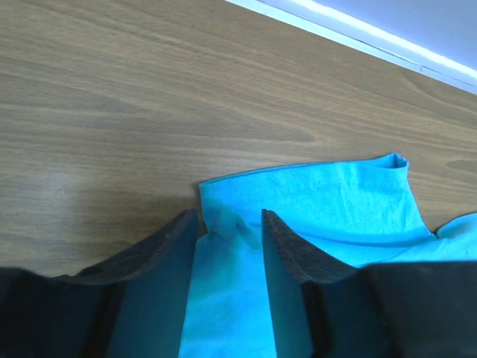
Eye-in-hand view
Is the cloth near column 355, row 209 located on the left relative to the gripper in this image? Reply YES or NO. NO.
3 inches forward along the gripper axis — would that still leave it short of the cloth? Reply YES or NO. NO.
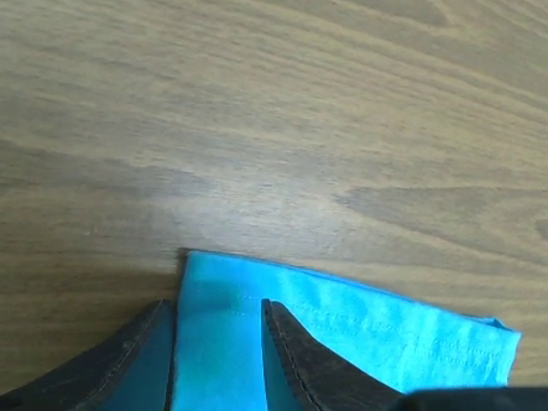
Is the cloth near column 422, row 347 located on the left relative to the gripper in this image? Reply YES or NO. NO.
